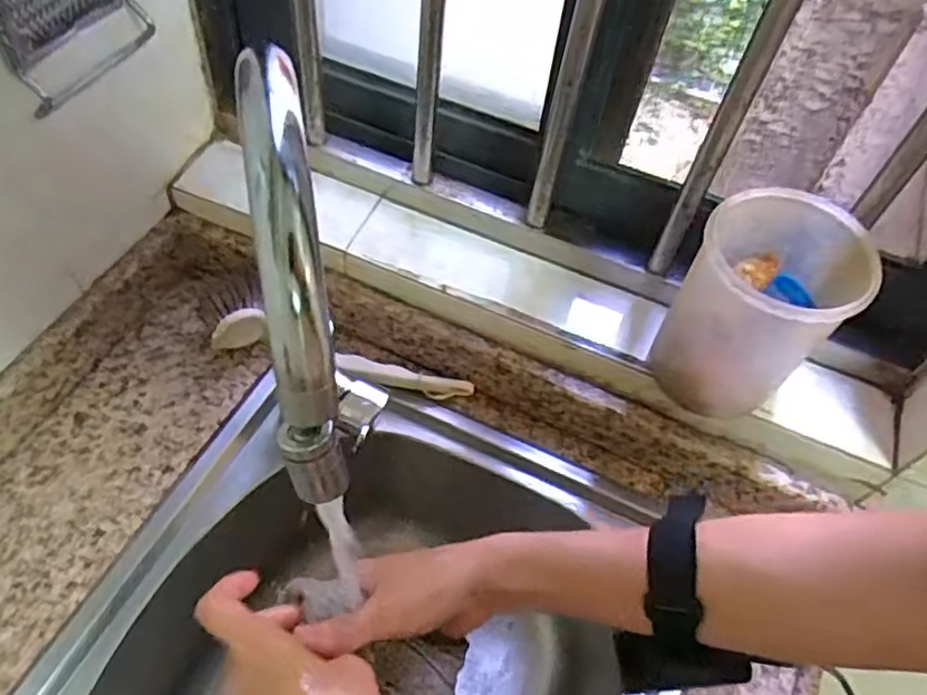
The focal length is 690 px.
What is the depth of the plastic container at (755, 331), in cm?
45.1
